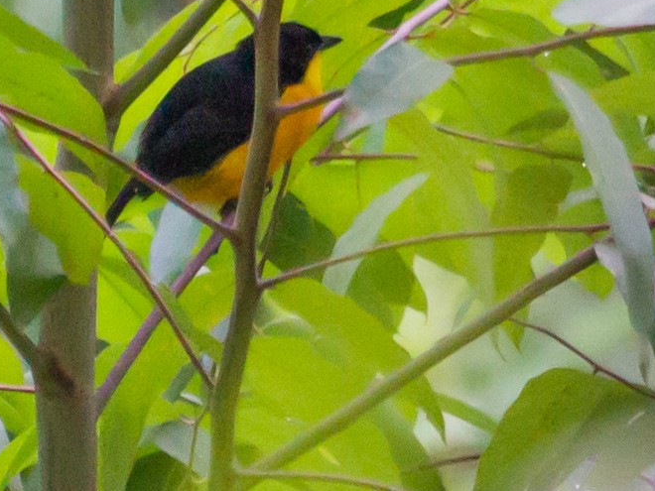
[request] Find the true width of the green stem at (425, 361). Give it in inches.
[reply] 0.2 in
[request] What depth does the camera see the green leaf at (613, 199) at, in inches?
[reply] 21.6 in
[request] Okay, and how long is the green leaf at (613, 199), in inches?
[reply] 3.1 in
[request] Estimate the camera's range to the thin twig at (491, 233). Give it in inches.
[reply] 24.7 in
